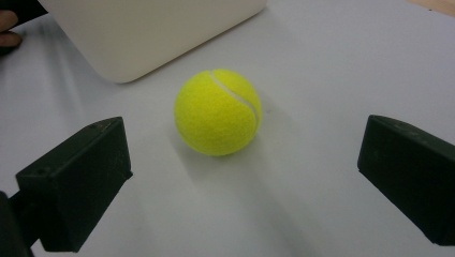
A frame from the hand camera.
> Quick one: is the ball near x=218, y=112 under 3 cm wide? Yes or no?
No.
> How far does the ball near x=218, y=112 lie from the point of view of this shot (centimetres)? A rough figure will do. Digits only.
15
